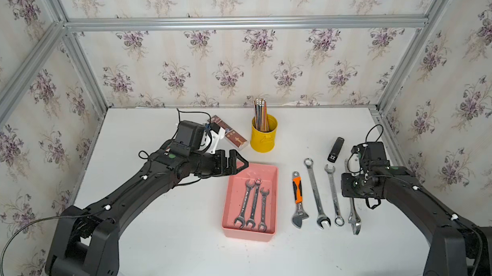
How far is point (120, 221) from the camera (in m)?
0.465
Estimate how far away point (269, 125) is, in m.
1.075
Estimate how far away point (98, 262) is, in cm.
42.9
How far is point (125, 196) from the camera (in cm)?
50.6
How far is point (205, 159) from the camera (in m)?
0.736
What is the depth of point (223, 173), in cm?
73.7
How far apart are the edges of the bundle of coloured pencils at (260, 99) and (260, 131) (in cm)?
11.7
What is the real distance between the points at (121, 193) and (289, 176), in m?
0.643
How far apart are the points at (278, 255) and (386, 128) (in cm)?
73.7
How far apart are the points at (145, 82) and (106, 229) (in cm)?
82.8
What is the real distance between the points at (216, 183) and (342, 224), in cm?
42.0
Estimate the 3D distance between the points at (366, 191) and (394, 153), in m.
0.476
